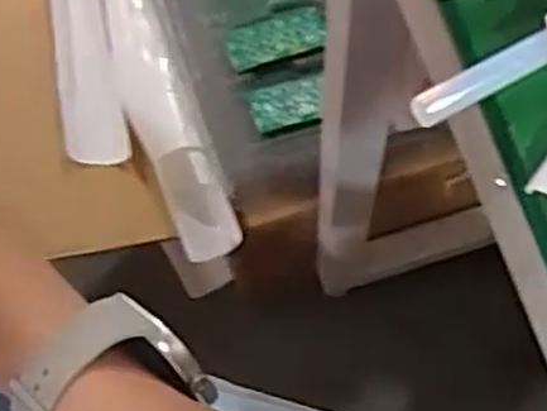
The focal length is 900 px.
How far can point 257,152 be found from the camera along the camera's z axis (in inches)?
32.53

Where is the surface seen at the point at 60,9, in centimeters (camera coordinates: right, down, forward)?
(-21.5, -19.6, 94.4)

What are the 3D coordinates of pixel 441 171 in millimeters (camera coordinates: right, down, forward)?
(172, -35, 914)

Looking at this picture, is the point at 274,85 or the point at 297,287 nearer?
the point at 274,85

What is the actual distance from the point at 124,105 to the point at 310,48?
190 millimetres

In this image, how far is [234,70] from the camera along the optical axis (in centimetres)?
85.6

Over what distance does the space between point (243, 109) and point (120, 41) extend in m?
0.164

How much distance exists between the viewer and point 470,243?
1.029 metres

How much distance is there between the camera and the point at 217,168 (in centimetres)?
84.1

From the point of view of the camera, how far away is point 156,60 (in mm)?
882

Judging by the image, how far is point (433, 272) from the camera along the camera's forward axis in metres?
1.065

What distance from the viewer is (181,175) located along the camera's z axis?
860 mm

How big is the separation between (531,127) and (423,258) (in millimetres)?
736

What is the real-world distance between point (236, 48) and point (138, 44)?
10.7 cm

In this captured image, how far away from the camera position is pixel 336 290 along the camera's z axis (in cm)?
108.3

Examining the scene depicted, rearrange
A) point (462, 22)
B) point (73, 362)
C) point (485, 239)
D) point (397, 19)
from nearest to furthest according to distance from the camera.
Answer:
point (73, 362) < point (462, 22) < point (397, 19) < point (485, 239)

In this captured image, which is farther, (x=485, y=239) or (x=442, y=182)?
(x=485, y=239)

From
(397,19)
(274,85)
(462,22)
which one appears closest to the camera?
(462,22)

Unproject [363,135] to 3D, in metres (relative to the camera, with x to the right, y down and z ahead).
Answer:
(0.067, -0.051, 0.672)

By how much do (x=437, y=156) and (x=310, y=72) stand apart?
0.156 meters

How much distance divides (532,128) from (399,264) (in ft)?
2.417

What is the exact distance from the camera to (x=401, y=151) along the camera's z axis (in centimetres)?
90.0

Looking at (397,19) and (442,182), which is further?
(442,182)
